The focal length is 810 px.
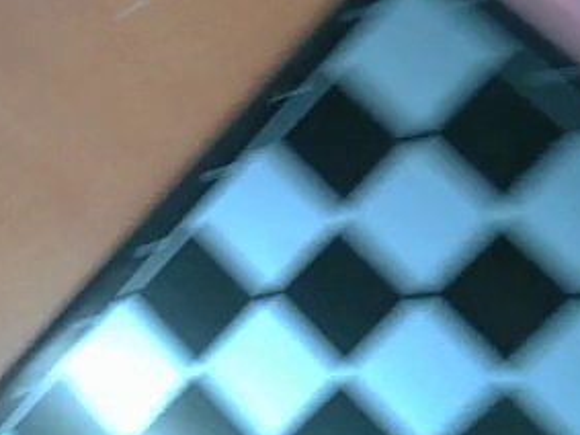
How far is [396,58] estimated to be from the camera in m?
0.23

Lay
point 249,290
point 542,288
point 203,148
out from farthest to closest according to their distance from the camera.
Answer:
point 203,148, point 249,290, point 542,288

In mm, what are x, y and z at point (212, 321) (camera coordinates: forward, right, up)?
(243, -24, -31)

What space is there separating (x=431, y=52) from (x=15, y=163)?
5.84 inches

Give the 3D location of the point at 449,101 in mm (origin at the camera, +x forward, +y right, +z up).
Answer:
(228, 45, 32)

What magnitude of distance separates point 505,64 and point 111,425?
16.0cm

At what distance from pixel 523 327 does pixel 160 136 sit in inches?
5.07

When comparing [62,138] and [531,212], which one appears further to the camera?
[62,138]

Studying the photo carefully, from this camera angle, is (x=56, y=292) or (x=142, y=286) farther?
(x=56, y=292)

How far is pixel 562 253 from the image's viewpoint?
0.718 ft

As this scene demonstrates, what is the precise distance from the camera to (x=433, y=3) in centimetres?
23.0

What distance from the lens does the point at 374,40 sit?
234 millimetres

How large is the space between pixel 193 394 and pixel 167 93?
9.9cm

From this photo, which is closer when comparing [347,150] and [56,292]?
[347,150]

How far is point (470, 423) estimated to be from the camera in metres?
0.22

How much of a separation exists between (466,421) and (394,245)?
0.05 metres

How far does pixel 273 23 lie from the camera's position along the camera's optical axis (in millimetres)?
258

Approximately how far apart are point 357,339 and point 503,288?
0.04 m

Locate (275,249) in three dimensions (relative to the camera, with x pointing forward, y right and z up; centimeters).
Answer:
(23.9, -0.4, -0.9)

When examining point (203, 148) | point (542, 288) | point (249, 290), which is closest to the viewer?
point (542, 288)

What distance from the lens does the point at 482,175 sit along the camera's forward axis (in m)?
0.23

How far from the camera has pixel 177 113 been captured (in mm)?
265

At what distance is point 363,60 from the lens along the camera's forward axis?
0.769 feet
